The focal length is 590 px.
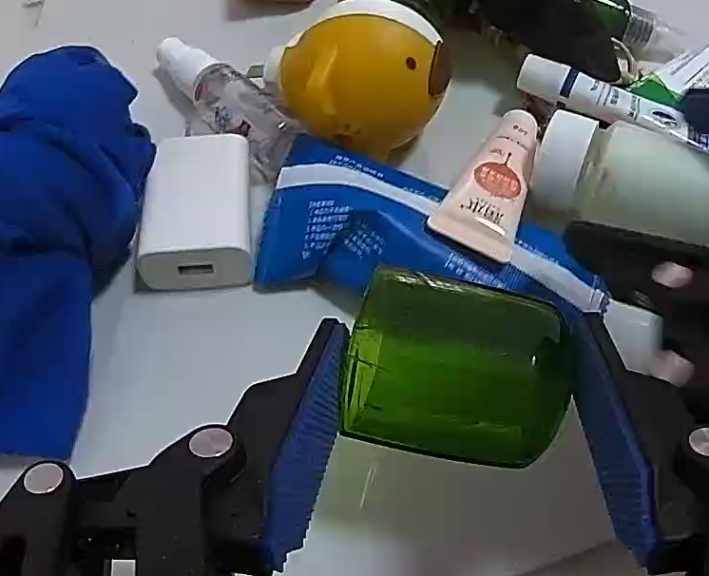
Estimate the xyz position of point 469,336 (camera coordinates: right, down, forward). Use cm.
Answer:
(2.2, 1.0, 11.4)

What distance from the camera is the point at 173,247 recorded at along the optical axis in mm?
186

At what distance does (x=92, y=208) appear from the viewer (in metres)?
0.172

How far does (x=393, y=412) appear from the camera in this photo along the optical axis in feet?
0.379

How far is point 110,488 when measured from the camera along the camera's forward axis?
0.082 metres

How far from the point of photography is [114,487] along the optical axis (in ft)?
0.270

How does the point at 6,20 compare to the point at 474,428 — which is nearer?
the point at 474,428

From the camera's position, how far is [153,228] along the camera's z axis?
0.623ft

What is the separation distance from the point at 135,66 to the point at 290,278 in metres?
0.144

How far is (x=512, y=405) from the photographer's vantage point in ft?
0.364

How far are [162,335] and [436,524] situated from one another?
106mm

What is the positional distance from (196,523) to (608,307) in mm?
168

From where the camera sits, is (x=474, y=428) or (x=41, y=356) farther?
(x=41, y=356)

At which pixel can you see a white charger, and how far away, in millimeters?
[193, 210], 194 millimeters

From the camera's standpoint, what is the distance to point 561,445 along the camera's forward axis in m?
0.171

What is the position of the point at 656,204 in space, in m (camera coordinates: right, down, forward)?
(0.101, -0.026, 0.179)

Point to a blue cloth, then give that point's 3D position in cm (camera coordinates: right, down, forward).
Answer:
(22,219), at (-10.2, -1.6, 15.8)

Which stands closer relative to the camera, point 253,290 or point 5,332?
point 5,332

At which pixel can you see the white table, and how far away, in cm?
(156, 382), 18.4 cm

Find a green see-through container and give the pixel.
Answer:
(459,370)

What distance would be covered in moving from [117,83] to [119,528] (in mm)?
164
